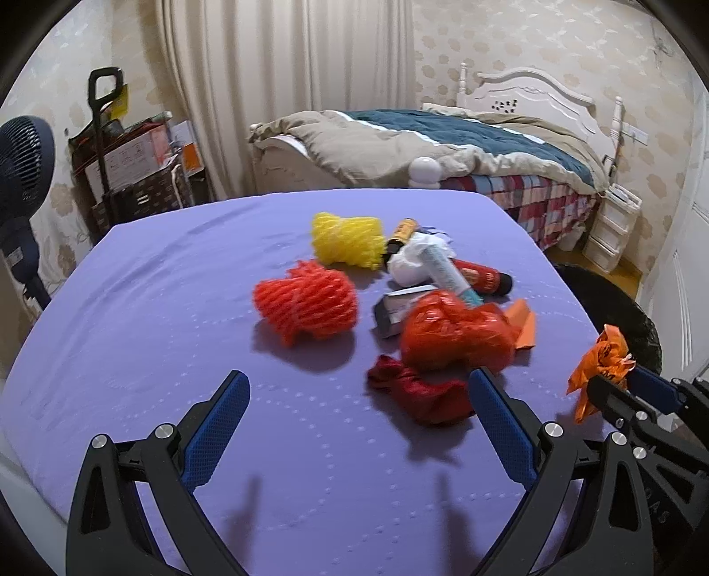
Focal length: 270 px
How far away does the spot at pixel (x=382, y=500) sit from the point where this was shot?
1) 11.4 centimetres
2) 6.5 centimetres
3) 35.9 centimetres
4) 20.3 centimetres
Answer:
1)
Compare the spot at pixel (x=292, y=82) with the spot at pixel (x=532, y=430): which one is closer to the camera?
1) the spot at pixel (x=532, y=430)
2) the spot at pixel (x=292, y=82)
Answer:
1)
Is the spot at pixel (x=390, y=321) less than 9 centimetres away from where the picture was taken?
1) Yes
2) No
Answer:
2)
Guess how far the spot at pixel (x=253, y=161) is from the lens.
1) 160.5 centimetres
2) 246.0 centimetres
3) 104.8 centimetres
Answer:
1)
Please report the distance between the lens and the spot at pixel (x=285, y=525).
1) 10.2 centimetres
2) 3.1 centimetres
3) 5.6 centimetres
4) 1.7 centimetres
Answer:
1)
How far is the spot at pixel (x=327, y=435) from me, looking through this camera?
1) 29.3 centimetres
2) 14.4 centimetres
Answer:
2)
